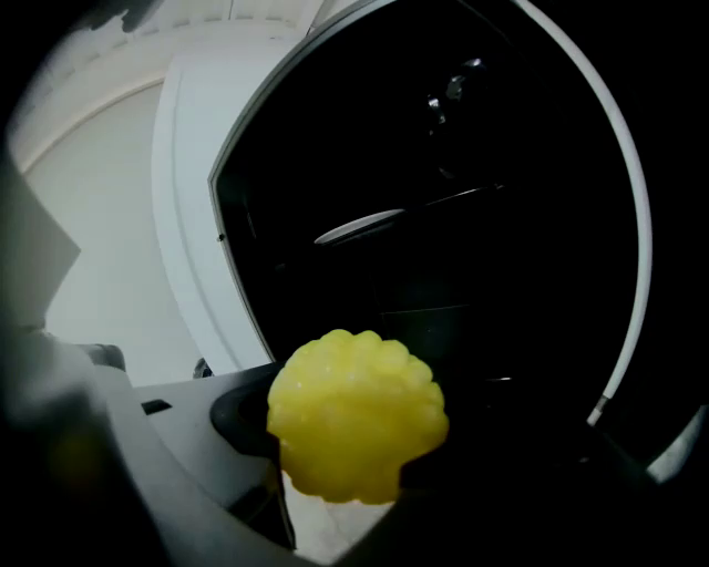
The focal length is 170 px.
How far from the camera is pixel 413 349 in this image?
1.479ft

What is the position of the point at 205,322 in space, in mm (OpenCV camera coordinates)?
(-514, 144, 454)

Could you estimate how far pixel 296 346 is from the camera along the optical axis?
10.00 inches

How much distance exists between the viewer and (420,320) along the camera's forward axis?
0.42 m

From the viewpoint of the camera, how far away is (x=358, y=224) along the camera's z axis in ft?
0.77

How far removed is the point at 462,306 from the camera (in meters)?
0.35

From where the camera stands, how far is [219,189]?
18.5 cm

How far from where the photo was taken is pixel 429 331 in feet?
1.35

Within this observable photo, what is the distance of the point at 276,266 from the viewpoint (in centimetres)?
25.0

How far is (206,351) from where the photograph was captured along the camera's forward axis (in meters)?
0.48
